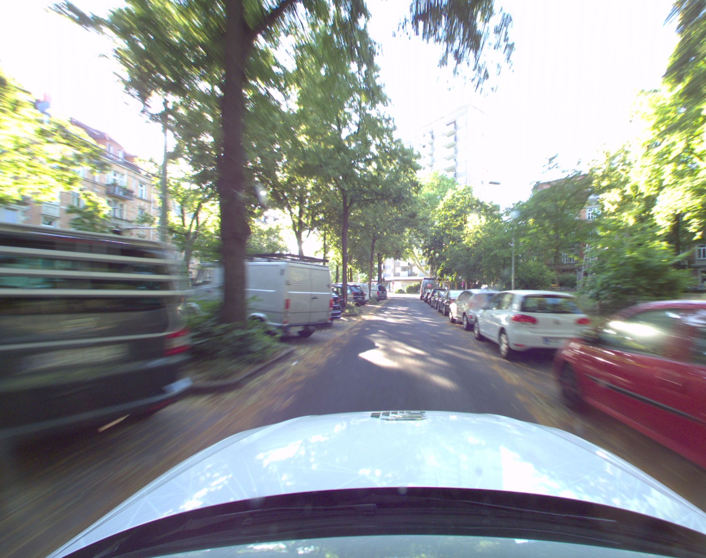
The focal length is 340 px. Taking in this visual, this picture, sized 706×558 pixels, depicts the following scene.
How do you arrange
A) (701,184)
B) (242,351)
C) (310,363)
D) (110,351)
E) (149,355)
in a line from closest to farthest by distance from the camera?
(110,351) → (149,355) → (242,351) → (310,363) → (701,184)

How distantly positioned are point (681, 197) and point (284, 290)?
24076mm

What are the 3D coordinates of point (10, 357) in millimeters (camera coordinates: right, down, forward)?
(-2536, 581, 2843)

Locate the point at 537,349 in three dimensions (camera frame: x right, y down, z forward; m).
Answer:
(3.71, 1.39, 6.28)

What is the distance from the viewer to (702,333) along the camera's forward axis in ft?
7.52

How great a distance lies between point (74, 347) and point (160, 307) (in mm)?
703

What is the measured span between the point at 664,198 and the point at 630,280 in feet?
57.6

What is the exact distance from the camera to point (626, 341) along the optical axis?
3099 millimetres

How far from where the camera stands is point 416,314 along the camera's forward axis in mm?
17599

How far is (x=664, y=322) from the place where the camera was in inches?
104

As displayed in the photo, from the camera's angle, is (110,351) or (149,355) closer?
(110,351)

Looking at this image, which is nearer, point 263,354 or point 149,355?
point 149,355

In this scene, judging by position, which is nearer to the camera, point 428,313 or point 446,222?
point 428,313

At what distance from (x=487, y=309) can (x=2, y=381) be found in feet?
27.0

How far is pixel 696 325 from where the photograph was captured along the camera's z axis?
235 centimetres

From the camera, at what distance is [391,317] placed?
1604cm

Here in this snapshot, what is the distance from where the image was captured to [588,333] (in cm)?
353

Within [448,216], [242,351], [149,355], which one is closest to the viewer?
[149,355]

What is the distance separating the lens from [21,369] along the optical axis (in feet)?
9.44

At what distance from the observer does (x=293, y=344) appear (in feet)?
28.2

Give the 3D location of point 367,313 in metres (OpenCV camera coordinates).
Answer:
(0.88, 1.91, 18.73)

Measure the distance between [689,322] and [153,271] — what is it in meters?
4.83

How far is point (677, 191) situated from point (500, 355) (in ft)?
70.6
